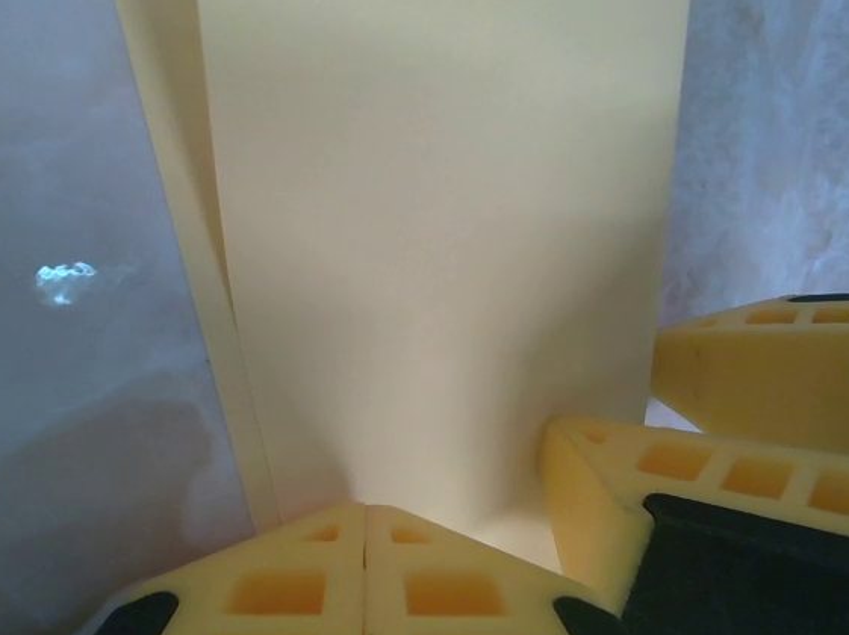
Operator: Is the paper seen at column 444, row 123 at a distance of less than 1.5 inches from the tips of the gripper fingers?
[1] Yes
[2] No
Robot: 2
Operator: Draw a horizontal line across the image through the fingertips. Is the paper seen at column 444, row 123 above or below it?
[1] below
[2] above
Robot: 2
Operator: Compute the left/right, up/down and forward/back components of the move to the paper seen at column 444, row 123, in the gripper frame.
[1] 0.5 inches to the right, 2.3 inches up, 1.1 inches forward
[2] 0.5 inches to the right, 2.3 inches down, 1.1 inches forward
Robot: 1
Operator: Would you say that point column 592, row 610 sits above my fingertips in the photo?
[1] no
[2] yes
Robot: 1
